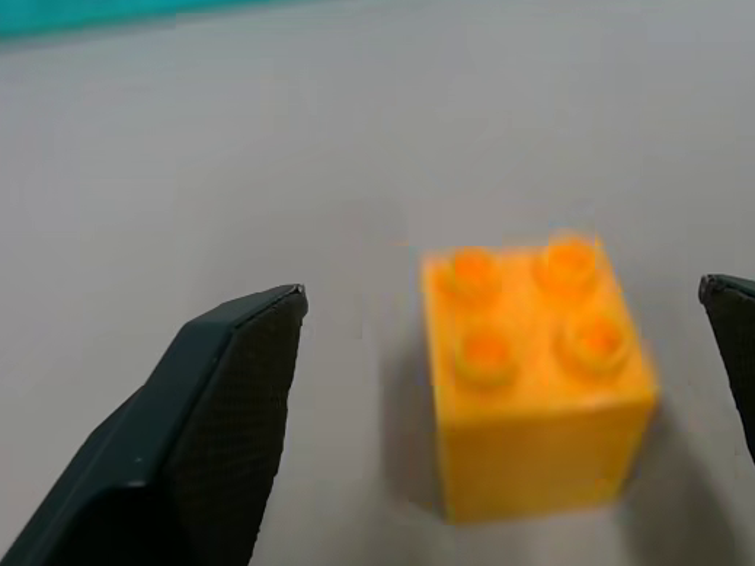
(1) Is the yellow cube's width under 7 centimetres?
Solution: Yes
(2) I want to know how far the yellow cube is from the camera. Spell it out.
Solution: Nine centimetres
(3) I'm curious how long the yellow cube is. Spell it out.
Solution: Five centimetres
